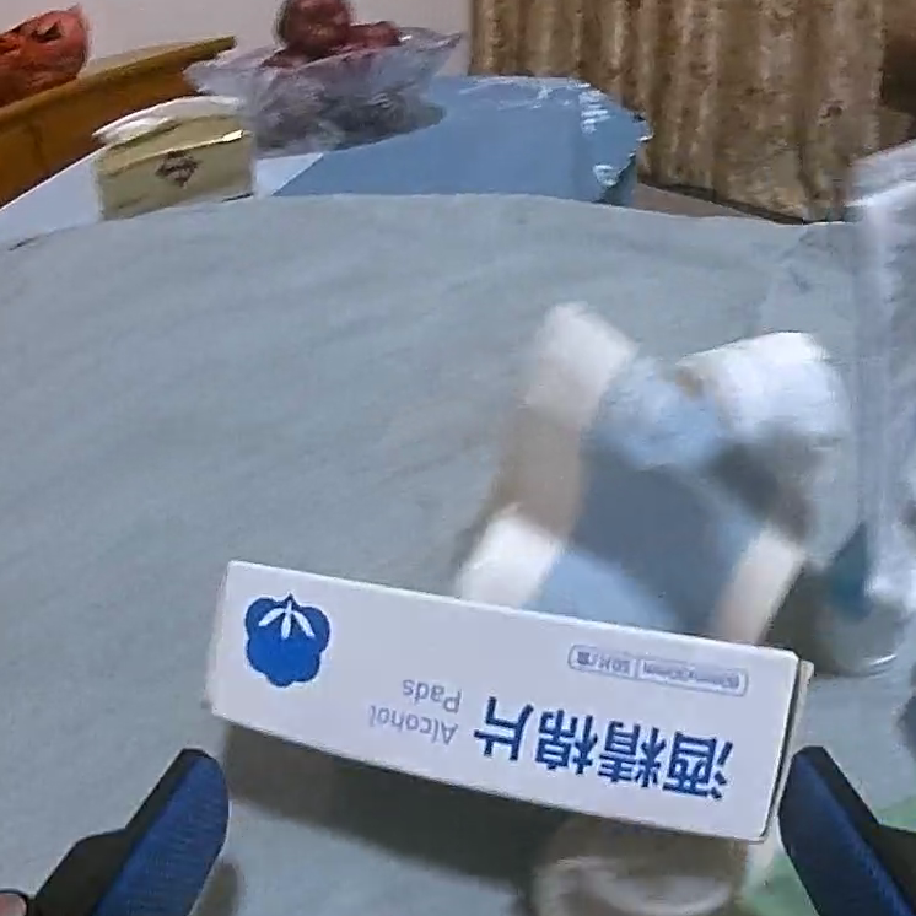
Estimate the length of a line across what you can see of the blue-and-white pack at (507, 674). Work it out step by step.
Physical size ≈ 3.0 cm
Opposite edges: (488, 791), (518, 610)
Size in pixels = √((518 - 488)² + (791 - 610)²) = 183 px
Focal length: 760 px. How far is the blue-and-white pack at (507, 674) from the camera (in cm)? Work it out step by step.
Depth = focal length · physical size / size in pixels = 760 · 3.0 / 183 = 12.5 cm
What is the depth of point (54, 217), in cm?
50.3
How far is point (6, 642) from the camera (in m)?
0.198
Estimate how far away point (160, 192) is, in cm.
45.1
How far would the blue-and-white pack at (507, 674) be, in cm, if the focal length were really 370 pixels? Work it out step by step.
Depth = focal length · physical size / size in pixels = 370 · 3.0 / 183 = 6.1 cm
